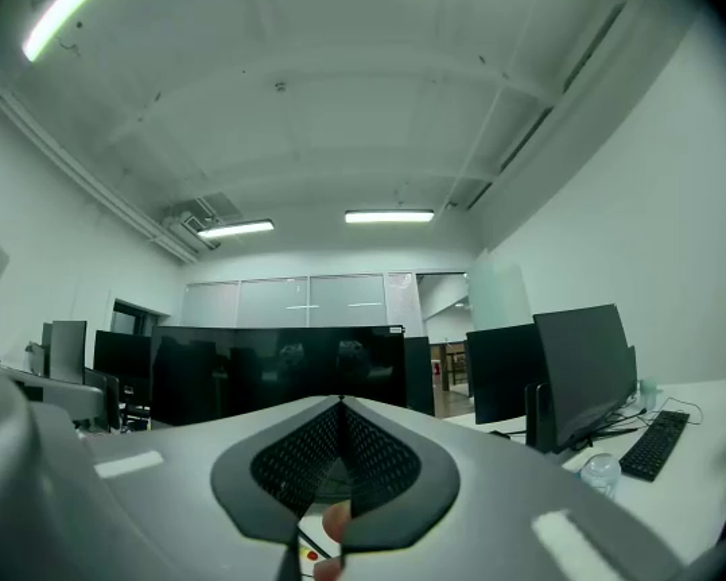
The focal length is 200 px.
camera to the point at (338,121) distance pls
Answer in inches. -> 76.8 inches
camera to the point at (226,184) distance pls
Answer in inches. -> 90.5 inches
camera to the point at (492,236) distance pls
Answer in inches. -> 116.7 inches
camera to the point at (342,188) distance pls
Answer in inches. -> 117.6 inches
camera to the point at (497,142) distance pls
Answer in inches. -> 84.3 inches
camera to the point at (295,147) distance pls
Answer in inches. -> 86.4 inches
